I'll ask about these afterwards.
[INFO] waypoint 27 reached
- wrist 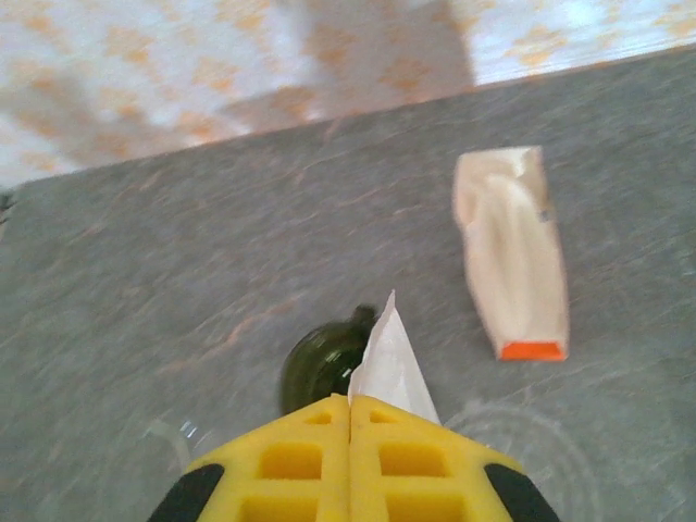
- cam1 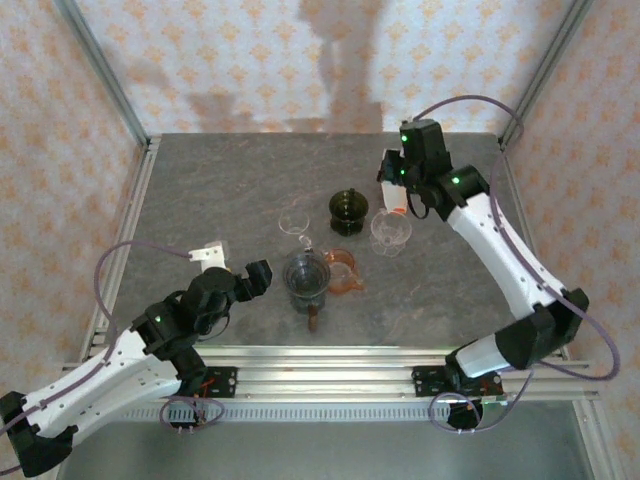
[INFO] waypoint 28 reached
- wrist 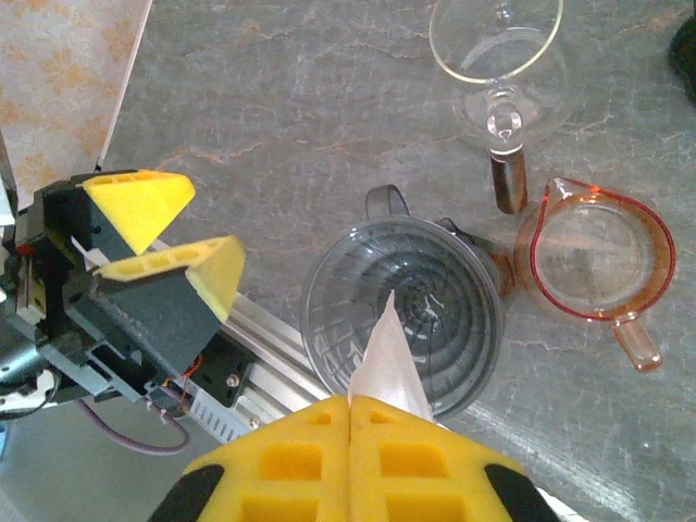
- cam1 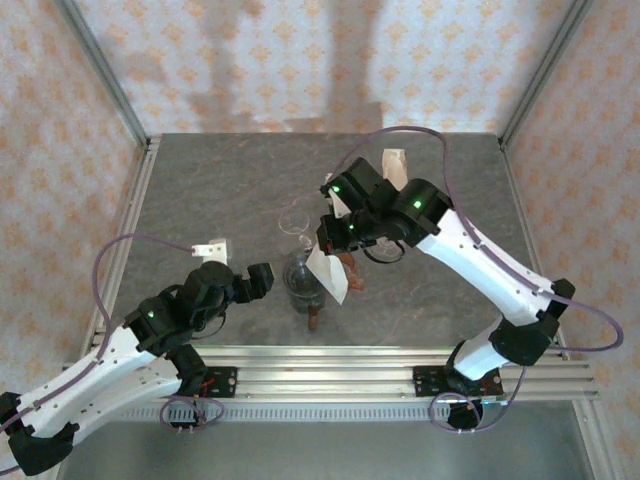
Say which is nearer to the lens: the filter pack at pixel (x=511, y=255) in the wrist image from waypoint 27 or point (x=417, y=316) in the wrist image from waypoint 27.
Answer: the filter pack at pixel (x=511, y=255) in the wrist image from waypoint 27
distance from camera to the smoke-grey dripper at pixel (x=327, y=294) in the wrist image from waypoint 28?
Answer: around 234 mm
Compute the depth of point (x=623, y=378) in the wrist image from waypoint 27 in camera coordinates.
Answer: around 338 mm
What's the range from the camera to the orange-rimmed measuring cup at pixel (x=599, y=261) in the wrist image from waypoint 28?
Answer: around 322 mm
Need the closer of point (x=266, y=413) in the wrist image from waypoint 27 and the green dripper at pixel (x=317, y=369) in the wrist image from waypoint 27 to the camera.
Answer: the green dripper at pixel (x=317, y=369) in the wrist image from waypoint 27
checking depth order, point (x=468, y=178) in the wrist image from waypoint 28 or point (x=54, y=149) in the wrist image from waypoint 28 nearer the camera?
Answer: point (x=468, y=178) in the wrist image from waypoint 28
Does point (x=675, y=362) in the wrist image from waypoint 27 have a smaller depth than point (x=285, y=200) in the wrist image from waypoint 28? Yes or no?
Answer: yes
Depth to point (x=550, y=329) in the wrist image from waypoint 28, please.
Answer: around 337 mm
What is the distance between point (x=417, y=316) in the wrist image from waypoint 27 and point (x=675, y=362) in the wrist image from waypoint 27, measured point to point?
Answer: around 208 mm
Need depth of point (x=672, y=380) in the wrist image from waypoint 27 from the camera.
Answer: around 327 mm
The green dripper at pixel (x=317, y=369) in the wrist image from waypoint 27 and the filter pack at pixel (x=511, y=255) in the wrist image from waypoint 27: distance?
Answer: around 175 mm
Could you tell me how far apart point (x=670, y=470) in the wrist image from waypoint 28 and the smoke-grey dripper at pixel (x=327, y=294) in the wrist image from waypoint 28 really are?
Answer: around 285 mm
